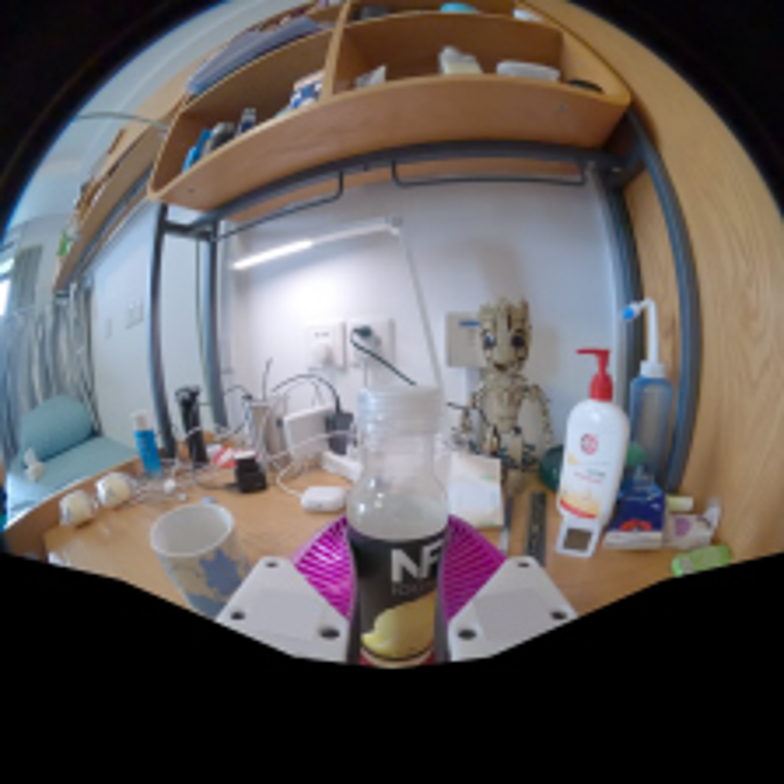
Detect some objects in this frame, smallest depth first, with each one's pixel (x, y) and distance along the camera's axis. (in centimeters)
1. white mug: [197, 547], 21.6 cm
2. white pump bottle: [596, 439], 26.0 cm
3. small blue bottle: [141, 425], 38.7 cm
4. white power strip: [334, 463], 48.5 cm

